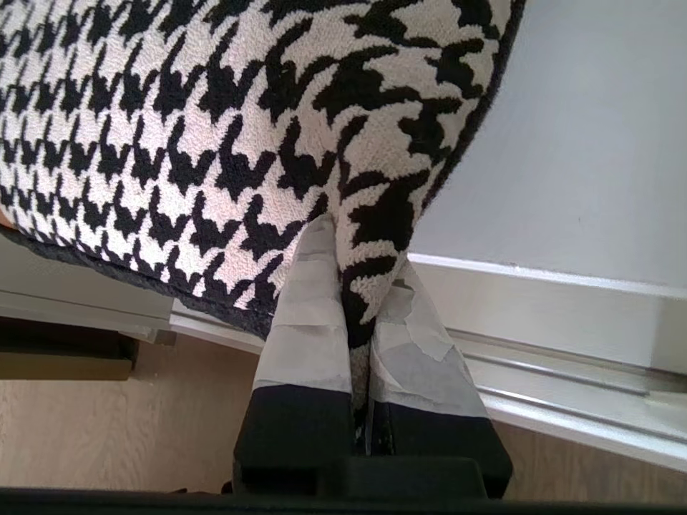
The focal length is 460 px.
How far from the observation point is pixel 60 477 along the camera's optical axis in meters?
0.995

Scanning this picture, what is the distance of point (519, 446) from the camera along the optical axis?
64.4 centimetres

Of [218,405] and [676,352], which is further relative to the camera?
[218,405]

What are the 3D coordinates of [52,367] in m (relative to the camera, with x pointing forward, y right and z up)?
(0.801, -0.539, -0.204)

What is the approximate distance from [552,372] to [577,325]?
6.2cm

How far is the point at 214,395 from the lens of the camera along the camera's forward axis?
86.9 cm

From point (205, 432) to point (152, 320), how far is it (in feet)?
0.807

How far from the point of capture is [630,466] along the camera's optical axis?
1.945 feet

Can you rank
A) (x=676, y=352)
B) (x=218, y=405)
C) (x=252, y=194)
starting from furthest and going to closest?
(x=218, y=405) > (x=676, y=352) > (x=252, y=194)

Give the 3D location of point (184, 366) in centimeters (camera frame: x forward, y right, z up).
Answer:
(90.8, -32.6, -22.3)

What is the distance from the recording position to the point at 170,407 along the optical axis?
90.3 centimetres

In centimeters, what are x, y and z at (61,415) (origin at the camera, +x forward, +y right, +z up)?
(103.1, -67.3, -37.8)

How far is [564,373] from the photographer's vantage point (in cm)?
56.1

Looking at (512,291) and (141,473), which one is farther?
(141,473)

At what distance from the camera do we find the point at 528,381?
577mm

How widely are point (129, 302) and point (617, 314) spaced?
69.7 centimetres

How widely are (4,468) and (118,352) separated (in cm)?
50.2

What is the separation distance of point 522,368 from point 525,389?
0.083 ft

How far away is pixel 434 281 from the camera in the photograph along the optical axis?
63.6 cm

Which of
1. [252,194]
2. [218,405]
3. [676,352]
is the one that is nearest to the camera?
[252,194]

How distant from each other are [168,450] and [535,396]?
0.695 meters

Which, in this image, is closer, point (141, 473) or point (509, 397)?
point (509, 397)

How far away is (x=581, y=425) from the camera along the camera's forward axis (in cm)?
56.3
